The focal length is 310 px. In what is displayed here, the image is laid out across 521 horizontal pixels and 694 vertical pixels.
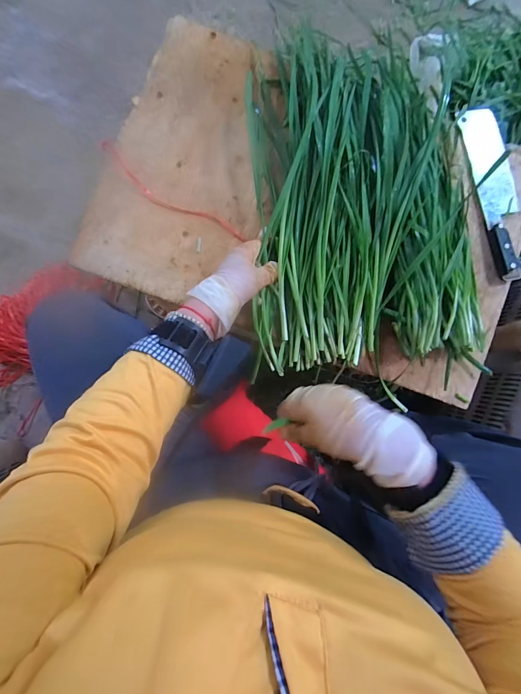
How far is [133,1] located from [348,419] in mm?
1206

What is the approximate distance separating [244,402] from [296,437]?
0.666 feet

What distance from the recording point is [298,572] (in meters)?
0.183

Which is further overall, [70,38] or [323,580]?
[70,38]

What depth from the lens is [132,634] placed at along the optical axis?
0.442ft

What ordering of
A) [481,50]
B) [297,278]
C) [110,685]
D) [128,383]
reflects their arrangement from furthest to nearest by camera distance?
[481,50] → [297,278] → [128,383] → [110,685]

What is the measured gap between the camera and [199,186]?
0.446 metres

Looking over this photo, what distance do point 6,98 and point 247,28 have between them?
2.176 ft

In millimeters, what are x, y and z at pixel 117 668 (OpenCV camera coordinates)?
(-58, 129, 124)

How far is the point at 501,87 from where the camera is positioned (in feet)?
2.075

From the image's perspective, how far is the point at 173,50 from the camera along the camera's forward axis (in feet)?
1.483

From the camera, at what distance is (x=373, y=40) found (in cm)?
86.0

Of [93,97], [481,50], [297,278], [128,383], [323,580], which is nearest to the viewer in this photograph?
[323,580]

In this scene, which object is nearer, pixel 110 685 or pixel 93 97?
pixel 110 685

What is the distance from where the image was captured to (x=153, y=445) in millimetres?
281

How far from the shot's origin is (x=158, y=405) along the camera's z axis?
0.286 metres

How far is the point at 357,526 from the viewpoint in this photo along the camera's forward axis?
1.080ft

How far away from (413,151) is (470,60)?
0.458m

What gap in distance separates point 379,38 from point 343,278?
0.919m

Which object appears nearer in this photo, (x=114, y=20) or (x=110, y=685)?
(x=110, y=685)

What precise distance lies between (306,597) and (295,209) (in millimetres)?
407

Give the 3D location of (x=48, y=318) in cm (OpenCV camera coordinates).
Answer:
(-25.9, -3.5, 37.8)

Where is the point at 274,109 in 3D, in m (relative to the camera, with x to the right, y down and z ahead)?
(0.022, -0.356, 0.463)
